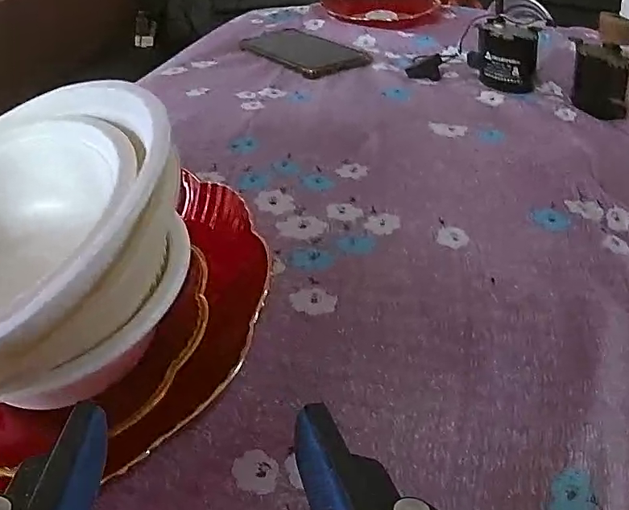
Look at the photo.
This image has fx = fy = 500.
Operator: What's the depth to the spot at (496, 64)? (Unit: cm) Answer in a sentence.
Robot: The spot at (496, 64) appears at a camera distance of 41.5 centimeters.
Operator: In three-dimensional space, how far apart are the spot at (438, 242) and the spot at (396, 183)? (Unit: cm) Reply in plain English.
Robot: Straight-line distance, the spot at (438, 242) to the spot at (396, 183): 6.1 centimeters.
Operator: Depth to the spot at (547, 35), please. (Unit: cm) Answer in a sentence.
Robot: The spot at (547, 35) has a depth from the camera of 42.2 centimeters.
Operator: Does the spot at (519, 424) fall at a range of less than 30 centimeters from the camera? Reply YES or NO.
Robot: YES.
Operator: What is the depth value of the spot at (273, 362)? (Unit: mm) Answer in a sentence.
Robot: From the lens, the spot at (273, 362) is about 208 millimeters away.
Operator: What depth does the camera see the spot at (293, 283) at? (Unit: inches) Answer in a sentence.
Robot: From the viewpoint of this photo, the spot at (293, 283) is 9.6 inches away.
